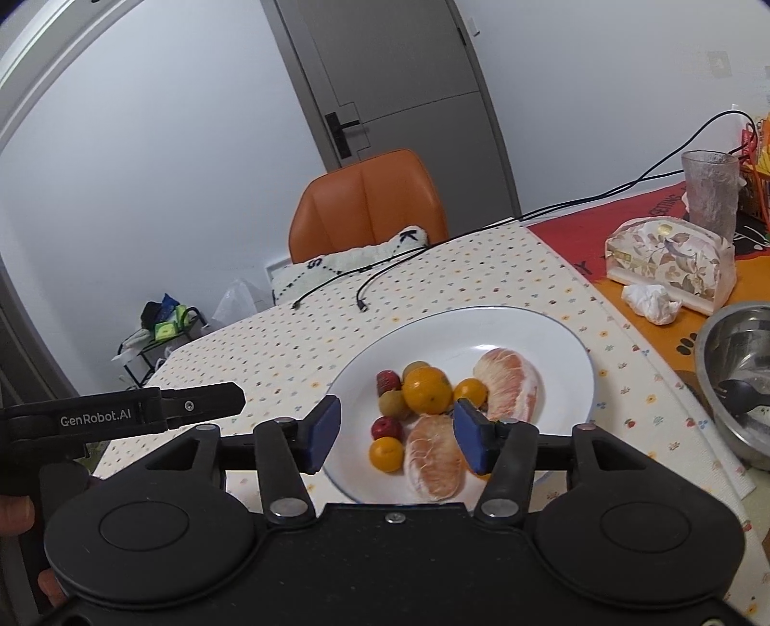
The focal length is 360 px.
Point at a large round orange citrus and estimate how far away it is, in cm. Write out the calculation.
Location: (427, 390)
Endpoints: (402, 392), (452, 389)
Size in pixels = sqrt((452 - 402)**2 + (392 - 389)**2) = 50 px
True size ~ 3.7 cm
Depth = focal length * true size / size in pixels = 360 * 3.7 / 50 = 26.6 cm
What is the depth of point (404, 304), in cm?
45.9
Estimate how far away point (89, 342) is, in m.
1.886
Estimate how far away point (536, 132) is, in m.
1.245
